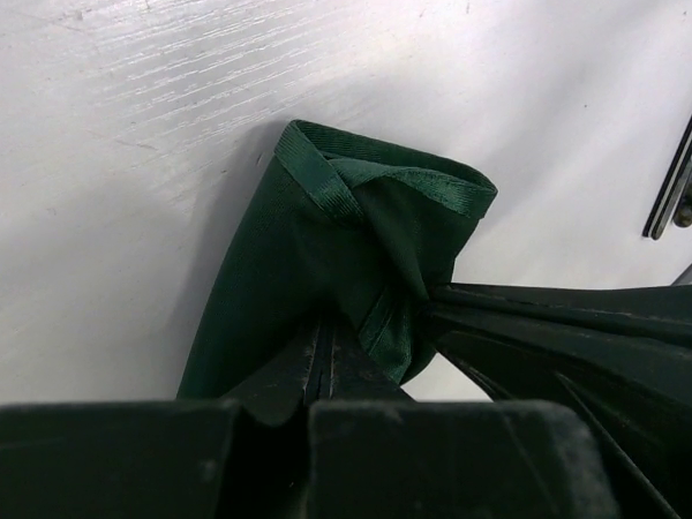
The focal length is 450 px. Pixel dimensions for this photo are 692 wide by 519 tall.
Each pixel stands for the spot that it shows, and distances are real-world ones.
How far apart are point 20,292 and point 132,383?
3.9 cm

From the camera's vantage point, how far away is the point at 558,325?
4.11 inches

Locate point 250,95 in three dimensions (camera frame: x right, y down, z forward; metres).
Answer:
(-0.024, -0.041, 0.115)

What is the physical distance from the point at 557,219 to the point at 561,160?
33mm

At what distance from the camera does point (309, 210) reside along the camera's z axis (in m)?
0.113

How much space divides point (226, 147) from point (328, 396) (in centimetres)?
7.0

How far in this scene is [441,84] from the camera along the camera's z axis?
0.151 meters

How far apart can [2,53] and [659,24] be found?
0.879 feet

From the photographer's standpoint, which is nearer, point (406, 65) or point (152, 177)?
point (152, 177)

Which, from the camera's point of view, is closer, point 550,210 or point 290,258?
point 290,258

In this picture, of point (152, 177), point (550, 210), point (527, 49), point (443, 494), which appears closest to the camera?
point (443, 494)

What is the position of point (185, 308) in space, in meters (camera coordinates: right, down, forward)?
(-0.045, 0.014, 0.125)

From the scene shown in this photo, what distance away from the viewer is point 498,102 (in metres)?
0.171

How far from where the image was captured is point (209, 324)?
0.388ft

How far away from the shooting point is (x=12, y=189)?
0.302 feet

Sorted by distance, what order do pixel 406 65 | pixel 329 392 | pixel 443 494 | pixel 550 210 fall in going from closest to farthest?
pixel 443 494 < pixel 329 392 < pixel 406 65 < pixel 550 210

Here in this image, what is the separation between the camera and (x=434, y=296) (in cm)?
12.4

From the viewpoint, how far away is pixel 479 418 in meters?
0.033

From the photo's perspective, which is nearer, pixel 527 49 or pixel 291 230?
pixel 291 230

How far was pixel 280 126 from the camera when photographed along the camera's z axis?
0.122m

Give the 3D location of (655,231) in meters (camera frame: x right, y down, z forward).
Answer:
(0.212, -0.019, 0.306)

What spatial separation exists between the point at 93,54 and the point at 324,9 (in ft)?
0.189

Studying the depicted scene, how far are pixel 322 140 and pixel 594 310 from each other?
81 millimetres
